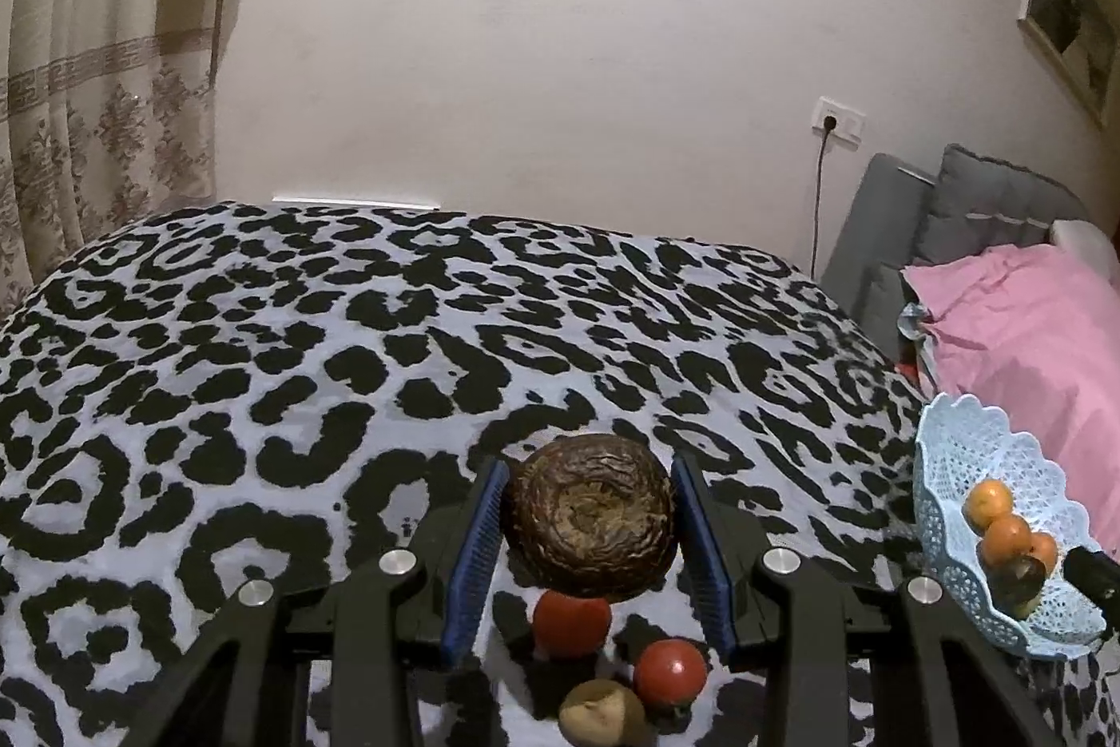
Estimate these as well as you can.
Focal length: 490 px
Carrying the dark brown wrinkled fruit at pixel x=592, y=508 to the yellowish-brown fruit at pixel x=986, y=505 means a horizontal move to the right in the frame.
toward the dark brown wrinkled fruit at pixel x=592, y=508, the camera-relative depth direction for the yellowish-brown fruit at pixel x=986, y=505: closer
